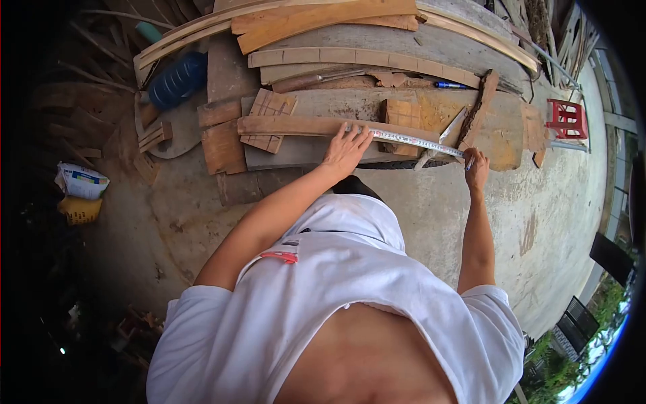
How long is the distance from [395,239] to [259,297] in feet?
0.948

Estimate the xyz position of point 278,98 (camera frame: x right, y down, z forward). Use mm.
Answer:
(-132, -273, 475)

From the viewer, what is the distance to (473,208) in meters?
0.398

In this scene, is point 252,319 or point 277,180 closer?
point 252,319

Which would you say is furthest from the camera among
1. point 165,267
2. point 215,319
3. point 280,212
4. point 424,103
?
point 165,267

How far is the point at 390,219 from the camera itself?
41.7 cm

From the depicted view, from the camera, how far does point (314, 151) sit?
589 millimetres

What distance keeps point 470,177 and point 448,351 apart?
45.0 cm

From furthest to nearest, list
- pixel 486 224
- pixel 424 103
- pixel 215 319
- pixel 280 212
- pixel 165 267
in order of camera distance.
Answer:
pixel 165 267
pixel 424 103
pixel 486 224
pixel 280 212
pixel 215 319

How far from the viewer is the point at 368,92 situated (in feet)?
1.685

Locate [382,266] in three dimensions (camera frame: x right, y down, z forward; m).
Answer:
(0.050, 0.060, 0.186)

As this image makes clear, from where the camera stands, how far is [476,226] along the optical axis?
1.167 ft

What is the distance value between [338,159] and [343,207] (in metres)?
0.112

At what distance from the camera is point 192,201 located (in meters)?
1.279

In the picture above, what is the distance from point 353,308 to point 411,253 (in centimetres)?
133.0

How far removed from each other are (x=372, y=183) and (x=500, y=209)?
116.3 centimetres

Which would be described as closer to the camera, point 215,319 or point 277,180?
point 215,319

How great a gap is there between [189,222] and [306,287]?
1601 millimetres

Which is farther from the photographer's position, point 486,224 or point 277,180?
point 277,180

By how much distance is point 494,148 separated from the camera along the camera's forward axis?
1.918 feet

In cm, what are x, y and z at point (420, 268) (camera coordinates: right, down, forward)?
(9.1, 6.4, 18.4)

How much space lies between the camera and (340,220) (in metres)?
0.360

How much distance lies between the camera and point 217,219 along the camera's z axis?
1.418 meters
